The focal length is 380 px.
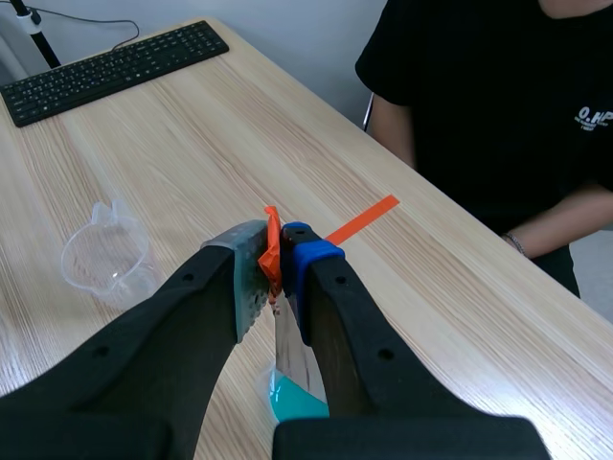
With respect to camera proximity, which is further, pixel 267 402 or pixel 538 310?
pixel 538 310

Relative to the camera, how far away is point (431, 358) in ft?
1.412

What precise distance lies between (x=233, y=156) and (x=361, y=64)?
31.3 centimetres

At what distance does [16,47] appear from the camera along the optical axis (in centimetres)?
98.6

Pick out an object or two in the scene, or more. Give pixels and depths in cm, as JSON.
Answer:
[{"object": "blue liquid", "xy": [291, 398], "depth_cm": 35.9}]

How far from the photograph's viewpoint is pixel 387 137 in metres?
0.744

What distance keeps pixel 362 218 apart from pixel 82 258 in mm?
358

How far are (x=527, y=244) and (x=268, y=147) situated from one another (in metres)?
0.479

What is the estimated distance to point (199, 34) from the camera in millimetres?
789

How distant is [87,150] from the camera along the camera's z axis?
61.4 centimetres

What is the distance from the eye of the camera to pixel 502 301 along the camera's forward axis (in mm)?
469

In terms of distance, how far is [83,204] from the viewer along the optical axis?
0.552m

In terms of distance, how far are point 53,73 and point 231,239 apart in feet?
2.701

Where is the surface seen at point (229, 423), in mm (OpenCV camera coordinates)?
(-88, 206, 393)

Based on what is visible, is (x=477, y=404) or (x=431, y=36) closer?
(x=477, y=404)

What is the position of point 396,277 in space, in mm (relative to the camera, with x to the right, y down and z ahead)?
(109, 64, 488)

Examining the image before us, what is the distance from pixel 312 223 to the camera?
0.535m

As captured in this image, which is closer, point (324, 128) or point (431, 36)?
point (431, 36)
